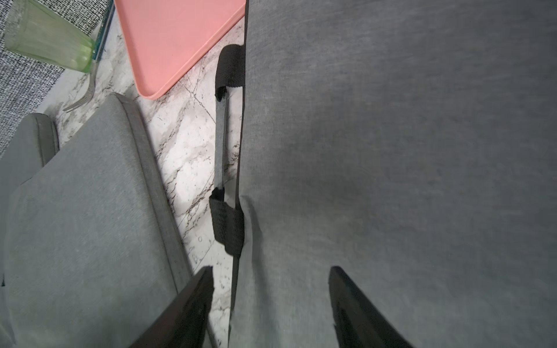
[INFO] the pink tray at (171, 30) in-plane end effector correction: 15 cm left, 13 cm up
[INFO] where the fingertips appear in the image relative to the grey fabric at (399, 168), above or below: below
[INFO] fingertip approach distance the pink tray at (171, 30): 27 cm
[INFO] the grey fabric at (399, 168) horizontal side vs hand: right
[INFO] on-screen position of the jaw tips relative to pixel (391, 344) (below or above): above
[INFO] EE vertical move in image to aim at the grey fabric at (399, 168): up
